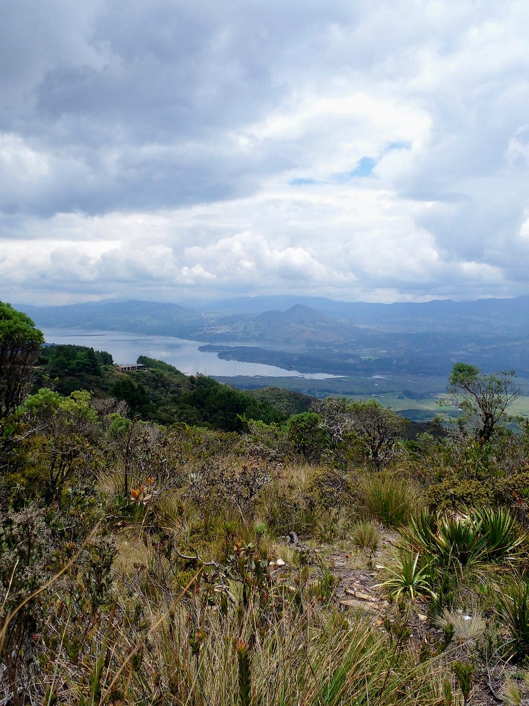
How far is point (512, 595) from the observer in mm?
2992

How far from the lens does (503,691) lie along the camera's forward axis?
7.75ft

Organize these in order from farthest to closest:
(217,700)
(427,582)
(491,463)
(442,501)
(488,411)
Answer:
(488,411) > (491,463) > (442,501) > (427,582) > (217,700)

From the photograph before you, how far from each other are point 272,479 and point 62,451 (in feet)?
8.86

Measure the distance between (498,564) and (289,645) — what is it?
2567mm

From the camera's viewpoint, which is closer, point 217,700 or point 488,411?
point 217,700

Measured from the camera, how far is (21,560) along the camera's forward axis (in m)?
1.97

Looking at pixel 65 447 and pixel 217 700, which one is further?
pixel 65 447

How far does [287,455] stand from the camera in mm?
9461

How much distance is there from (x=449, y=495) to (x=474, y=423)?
10.3m

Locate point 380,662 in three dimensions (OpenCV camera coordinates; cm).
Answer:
(59, 158, 212)

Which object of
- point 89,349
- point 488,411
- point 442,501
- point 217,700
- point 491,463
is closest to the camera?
point 217,700

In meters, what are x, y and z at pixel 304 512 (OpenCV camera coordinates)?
(0.50, 2.00, 5.23)

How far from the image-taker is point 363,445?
31.3ft

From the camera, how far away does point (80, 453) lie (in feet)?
17.4

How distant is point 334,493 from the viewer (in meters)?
5.75

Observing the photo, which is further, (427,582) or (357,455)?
(357,455)

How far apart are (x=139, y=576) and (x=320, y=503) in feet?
10.2

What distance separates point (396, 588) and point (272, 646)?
1.67 meters

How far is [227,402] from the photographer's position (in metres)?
43.8

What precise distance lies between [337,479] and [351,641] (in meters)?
4.11

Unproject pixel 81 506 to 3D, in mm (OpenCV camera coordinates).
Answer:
(-1640, 1374, 3729)

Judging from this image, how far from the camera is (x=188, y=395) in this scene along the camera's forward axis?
47562mm
